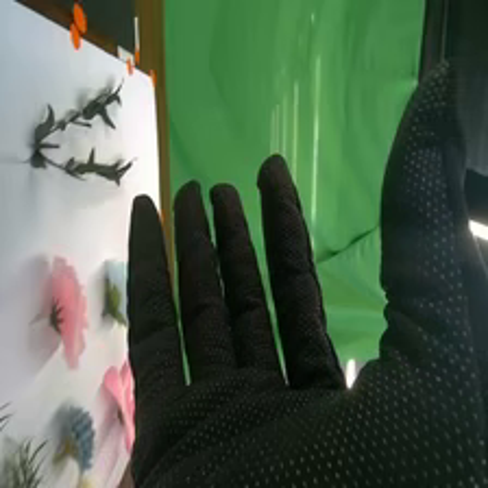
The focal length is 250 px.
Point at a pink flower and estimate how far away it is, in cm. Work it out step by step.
Location: (68, 303)
Opposite edges: (51, 312), (86, 312)
Size in the image = 86 - 51 = 35 px
Real size ~ 2.7 cm
Depth = focal length * real size / size in the image = 250 * 2.7 / 35 = 19.3 cm
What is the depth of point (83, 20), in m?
0.24
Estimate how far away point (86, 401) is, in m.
0.25
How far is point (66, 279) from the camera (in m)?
0.20
